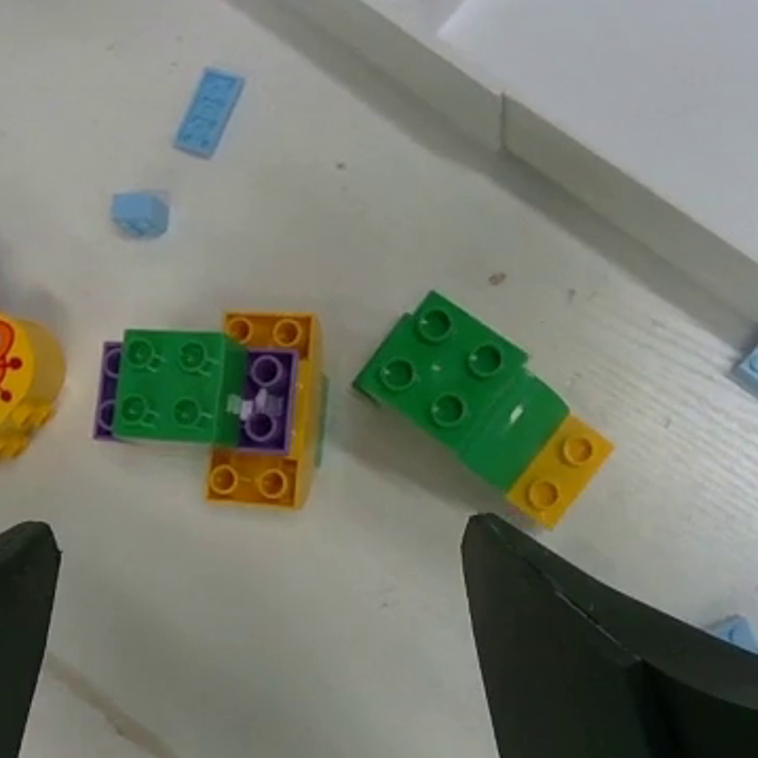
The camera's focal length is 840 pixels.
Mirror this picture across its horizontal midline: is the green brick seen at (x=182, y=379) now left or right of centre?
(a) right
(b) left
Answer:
b
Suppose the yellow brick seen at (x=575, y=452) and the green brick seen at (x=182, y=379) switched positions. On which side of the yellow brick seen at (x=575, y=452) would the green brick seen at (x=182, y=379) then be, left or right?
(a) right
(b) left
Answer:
a
